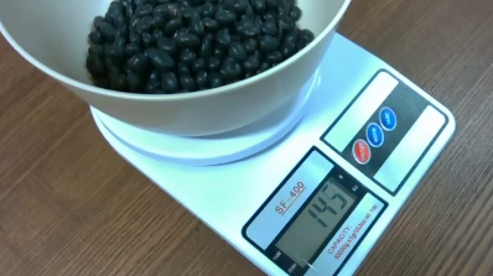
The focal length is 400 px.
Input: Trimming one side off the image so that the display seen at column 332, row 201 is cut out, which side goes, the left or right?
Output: Right
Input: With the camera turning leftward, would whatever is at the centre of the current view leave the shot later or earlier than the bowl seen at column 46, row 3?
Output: Earlier
